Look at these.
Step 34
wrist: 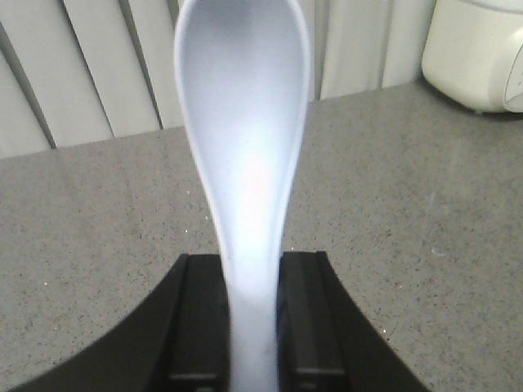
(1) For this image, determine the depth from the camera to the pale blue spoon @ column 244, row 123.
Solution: About 116 mm from the camera.
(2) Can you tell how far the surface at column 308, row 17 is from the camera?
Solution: Around 658 mm.
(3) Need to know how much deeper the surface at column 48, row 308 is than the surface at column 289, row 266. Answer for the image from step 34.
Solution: Looks like 335 mm.
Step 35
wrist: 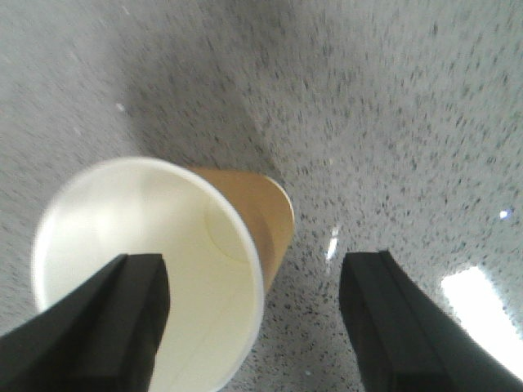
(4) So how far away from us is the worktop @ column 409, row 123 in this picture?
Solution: Estimated at 230 mm.
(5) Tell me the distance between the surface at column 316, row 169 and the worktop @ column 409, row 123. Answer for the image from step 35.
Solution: approx 59 mm
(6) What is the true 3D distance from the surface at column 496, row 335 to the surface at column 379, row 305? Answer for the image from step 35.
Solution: Around 186 mm.
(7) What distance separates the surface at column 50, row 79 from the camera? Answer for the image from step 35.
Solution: That's 306 mm.
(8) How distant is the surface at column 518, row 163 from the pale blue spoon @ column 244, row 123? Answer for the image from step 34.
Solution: Just about 589 mm.
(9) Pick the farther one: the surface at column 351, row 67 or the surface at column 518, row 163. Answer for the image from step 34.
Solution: I think the surface at column 351, row 67.
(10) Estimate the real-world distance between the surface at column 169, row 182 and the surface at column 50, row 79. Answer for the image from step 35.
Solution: Looks like 192 mm.
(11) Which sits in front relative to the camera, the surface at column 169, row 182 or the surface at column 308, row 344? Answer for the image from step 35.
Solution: The surface at column 169, row 182 is the nearer one.
